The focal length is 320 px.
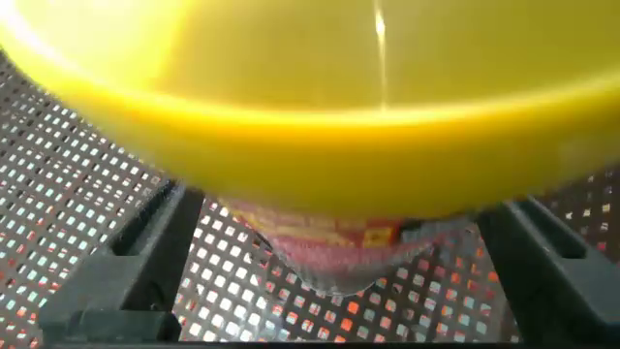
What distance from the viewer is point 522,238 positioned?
8.4 centimetres

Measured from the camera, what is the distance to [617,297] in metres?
0.067
